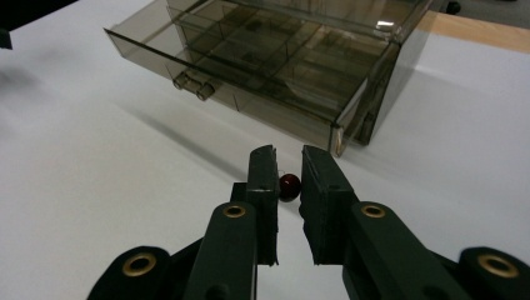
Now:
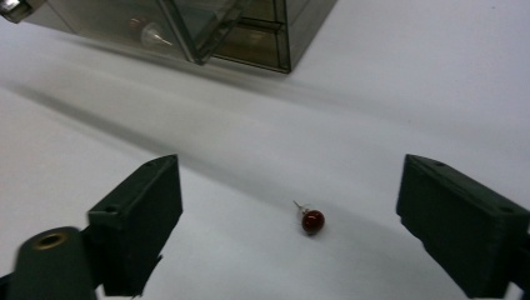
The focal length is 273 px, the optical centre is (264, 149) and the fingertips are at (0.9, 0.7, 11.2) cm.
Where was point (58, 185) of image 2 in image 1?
[187, 206]
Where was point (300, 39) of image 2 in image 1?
[379, 123]
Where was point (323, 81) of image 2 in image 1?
[392, 156]
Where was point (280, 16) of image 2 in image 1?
[373, 111]
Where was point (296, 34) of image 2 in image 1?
[378, 120]
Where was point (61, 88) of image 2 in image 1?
[180, 124]
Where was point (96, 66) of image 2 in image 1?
[208, 110]
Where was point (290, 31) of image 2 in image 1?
[377, 120]
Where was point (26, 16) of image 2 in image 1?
[210, 95]
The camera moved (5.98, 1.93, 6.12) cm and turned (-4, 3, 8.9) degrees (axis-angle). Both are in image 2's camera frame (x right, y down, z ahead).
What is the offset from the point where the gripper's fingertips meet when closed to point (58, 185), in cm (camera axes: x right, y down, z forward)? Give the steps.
In image 1: (187, 206)
Lens distortion: small
Without the rotation = (187, 206) rotated by (4, -3, -8.9) degrees = (181, 199)
Shift in x = 181 − 58 = 123 px
Pixels from centre = 181 − 264 = -83 px
Depth = (focal length × move right − pixels from centre × move ahead) ÷ shift = (273 × 5.98 − (-83) × 6.12) ÷ 123 = (1632.54 − (-507.96)) ÷ 123 = 2140.5 ÷ 123 = 17.4 cm
Right of the camera ≈ -13.3 cm
Down from the camera ≈ 2.3 cm
Offset = (right, down, depth) − fingertips = (-13.3, 2.3, 17.4) − (0.9, 0.7, 11.2) = (-14.2, 1.6, 6.2) cm
Would closing now pinch that exact spot? no
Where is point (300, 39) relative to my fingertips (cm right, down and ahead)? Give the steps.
In image 1: (379, 123)
Lens distortion: small
Without the rotation = (379, 123) rotated by (4, -3, -8.9) degrees = (357, 88)
Shift in x = 357 − 300 = 57 px
Pixels from centre = 357 − 264 = 93 px
Depth = (focal length × move right − pixels from centre × move ahead) ÷ shift = (273 × 5.98 − 93 × 6.12) ÷ 57 = (1632.54 − 569.16) ÷ 57 = 1063.38 ÷ 57 = 18.7 cm
Right of the camera = (x − centre x) × depth ÷ focal length = (300 − 264) × 18.7 ÷ 273 = 2.5 cm
Down from the camera = (y − centre y) × depth ÷ focal length = (39 − 149) × 18.7 ÷ 273 = -7.5 cm
Offset = (right, down, depth) − fingertips = (2.5, -7.5, 18.7) − (0.9, 0.7, 11.2) = (1.6, -8.2, 7.5) cm
Would closing now pinch that exact spot? no
